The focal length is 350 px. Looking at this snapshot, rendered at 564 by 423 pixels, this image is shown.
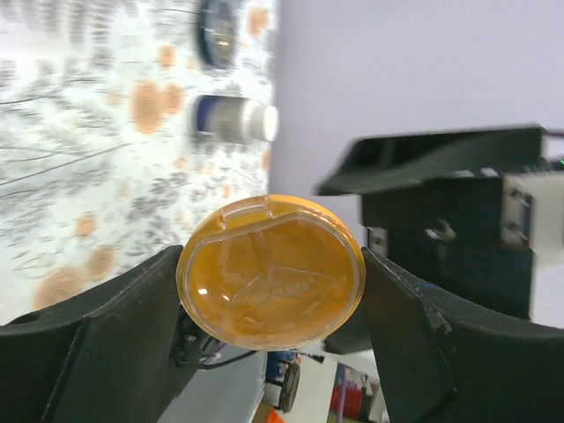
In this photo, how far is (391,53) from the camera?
59.8 cm

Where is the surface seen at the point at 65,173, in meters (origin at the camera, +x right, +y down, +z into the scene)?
(-0.146, -0.029, 0.238)

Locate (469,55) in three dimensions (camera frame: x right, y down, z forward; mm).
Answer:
(323, -264, 568)

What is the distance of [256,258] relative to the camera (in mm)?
130

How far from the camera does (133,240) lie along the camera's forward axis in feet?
1.052

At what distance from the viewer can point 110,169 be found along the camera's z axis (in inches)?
10.97

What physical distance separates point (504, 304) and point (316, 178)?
52.8cm

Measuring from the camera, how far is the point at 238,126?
0.365 m

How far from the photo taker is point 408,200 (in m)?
0.220

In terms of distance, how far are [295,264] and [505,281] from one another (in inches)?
5.94

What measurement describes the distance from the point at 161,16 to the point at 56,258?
0.226m

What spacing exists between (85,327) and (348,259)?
8.9cm

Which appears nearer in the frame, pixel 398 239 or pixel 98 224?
pixel 398 239

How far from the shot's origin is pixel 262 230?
0.127 meters

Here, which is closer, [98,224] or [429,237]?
[429,237]

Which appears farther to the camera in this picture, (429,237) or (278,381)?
(278,381)

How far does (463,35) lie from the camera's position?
56.2 cm

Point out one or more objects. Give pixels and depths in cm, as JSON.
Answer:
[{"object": "white-capped bottle", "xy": [232, 119], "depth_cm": 36.4}, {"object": "container", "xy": [270, 271], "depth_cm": 13.2}]
